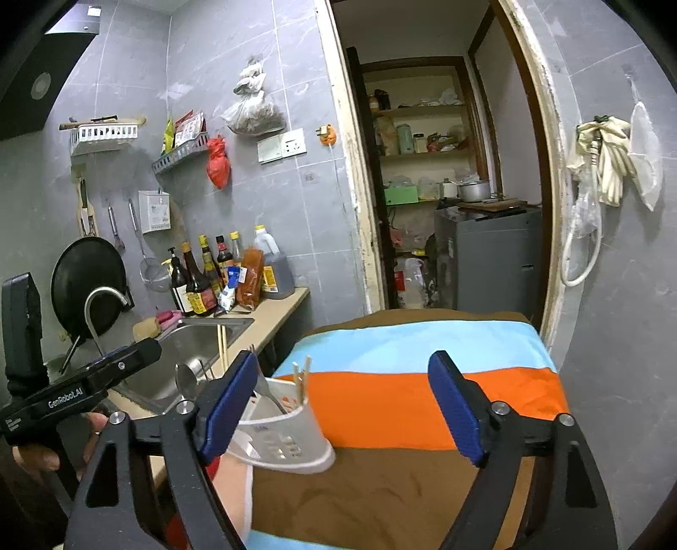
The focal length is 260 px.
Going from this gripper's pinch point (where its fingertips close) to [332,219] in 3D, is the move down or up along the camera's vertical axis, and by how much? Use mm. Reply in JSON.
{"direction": "up", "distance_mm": 249}

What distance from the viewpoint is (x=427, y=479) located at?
0.240 metres

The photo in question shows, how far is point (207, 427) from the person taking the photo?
66 millimetres

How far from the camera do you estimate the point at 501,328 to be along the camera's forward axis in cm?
47.7

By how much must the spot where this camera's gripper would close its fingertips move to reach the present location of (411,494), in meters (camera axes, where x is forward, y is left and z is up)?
(0.094, -0.082, -0.209)

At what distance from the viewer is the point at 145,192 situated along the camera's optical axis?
2.386 ft

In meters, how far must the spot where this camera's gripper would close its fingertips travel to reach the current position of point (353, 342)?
0.421

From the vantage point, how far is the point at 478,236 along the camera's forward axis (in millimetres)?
1052

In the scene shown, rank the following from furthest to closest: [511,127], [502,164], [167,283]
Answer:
[502,164] → [511,127] → [167,283]

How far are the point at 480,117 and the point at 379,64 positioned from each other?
877mm

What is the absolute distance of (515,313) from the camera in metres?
0.531

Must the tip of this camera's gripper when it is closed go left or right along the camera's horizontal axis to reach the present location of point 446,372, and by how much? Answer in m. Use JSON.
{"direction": "right", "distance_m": 0.041}

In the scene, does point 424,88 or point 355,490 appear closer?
point 355,490

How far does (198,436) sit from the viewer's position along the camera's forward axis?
0.206 ft

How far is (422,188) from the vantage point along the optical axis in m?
1.888

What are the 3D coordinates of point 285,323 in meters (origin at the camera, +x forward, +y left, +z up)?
(1.025, 0.219, -0.155)

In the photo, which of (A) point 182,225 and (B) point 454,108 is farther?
(B) point 454,108

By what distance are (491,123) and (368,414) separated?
6.413 ft

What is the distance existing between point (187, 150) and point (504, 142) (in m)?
1.760

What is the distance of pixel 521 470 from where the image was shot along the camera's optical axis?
0.200 metres

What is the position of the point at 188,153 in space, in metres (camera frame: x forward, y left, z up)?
(0.722, 0.539, 0.466)

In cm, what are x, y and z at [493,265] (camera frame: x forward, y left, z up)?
(108.9, -73.1, 9.7)

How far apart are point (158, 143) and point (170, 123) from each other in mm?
114

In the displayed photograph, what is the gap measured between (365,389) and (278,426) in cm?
20.0

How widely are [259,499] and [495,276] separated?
4.146 ft

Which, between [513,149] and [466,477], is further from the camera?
[513,149]

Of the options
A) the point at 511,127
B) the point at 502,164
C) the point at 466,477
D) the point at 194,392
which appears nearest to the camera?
the point at 466,477
